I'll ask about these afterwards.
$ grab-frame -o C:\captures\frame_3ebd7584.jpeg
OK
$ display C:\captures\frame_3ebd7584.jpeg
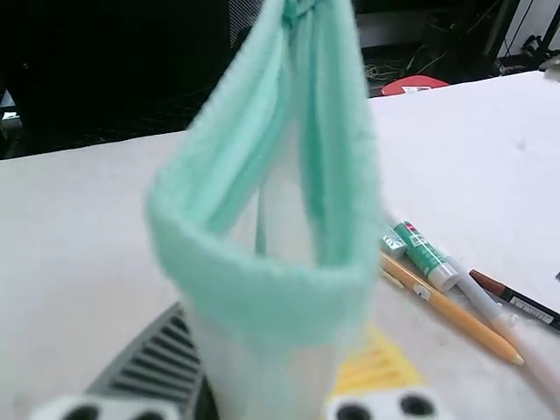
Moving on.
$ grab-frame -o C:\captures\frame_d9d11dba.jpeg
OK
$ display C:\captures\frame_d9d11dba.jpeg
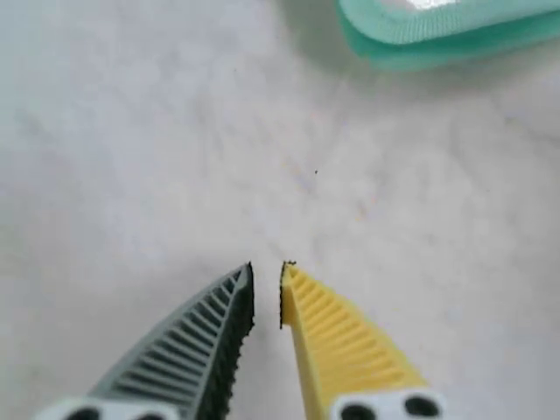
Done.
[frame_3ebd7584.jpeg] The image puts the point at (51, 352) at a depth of 0.25 metres.
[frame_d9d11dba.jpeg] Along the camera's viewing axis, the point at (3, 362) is 0.17 metres out.
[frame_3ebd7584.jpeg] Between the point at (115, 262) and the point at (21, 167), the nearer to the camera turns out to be the point at (115, 262).
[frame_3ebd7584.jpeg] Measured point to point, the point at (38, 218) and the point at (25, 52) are 0.27 metres apart.
